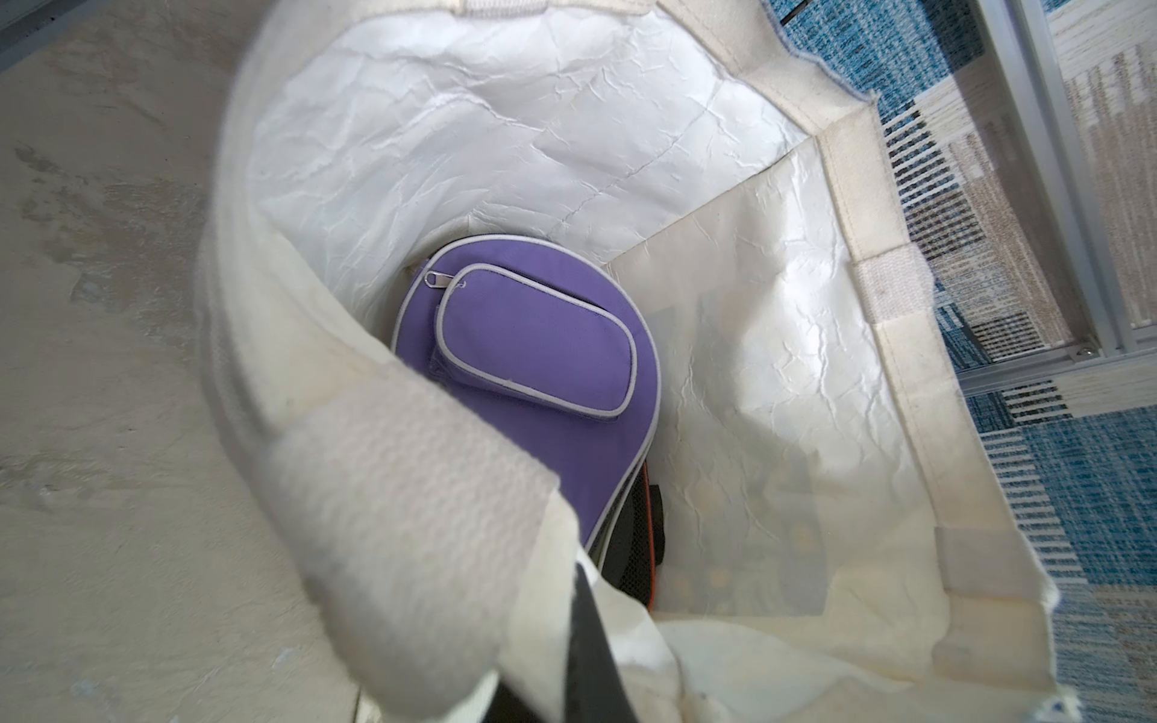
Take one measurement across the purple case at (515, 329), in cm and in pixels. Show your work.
True size ≈ 21.7 cm
Endpoints: (438, 250), (643, 459)
Size in the image = √((643 − 438)² + (459 − 250)²) = 293 px
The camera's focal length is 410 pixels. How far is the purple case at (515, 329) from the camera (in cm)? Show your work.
Distance from the camera = focal length × true size ÷ size in the image = 410 × 21.7 ÷ 293 = 30.4 cm
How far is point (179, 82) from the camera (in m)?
0.284
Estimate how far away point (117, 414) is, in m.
0.214
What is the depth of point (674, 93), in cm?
20.7
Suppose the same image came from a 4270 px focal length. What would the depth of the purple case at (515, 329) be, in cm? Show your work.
Distance from the camera = focal length × true size ÷ size in the image = 4270 × 21.7 ÷ 293 = 316.2 cm
